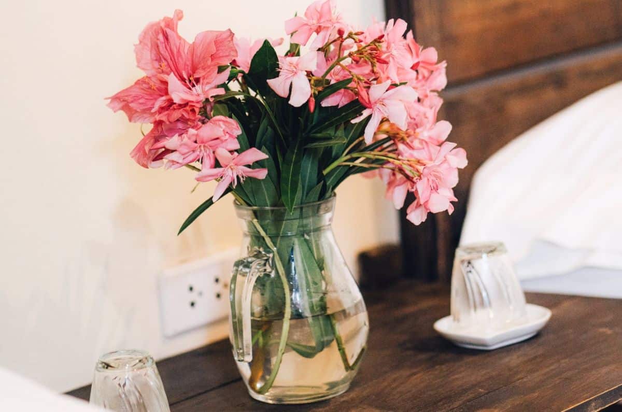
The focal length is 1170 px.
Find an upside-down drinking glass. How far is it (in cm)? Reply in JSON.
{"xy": [485, 287], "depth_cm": 138.6}
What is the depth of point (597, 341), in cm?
135.5
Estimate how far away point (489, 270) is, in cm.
138.5
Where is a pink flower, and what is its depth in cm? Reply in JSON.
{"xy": [175, 73], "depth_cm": 113.0}
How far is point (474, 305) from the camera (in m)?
1.391
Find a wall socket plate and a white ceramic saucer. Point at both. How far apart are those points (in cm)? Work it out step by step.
Wall socket plate: at (195, 293), depth ≈ 147.8 cm
White ceramic saucer: at (494, 333), depth ≈ 135.3 cm
Gap in the image plane ≈ 35.9 cm
Depth gap = 147.8 - 135.3 = 12.5 cm
Straight-line distance = √(gap in the image plane² + depth gap²) = √(35.9² + 12.5²) = 38.0 cm
